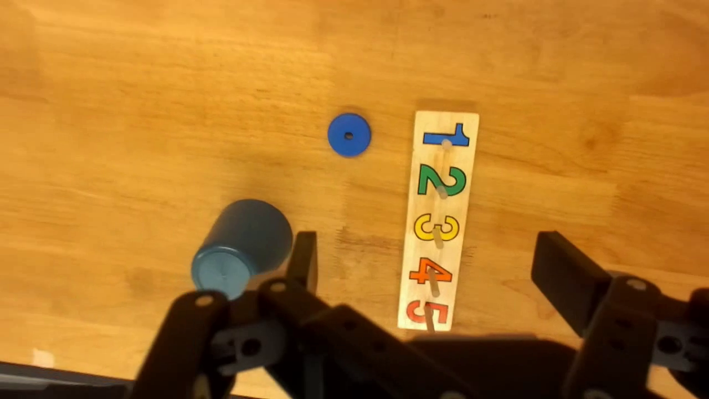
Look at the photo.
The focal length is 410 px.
Taking depth into account, the disk located at [349, 147] and the table located at [166, 111] are 171 millimetres apart.
The real width of the pale peg board located at [437, 207] is roughly 56 millimetres.
Relative to the camera, the disk located at [349, 147] sits at a depth of 367 millimetres.
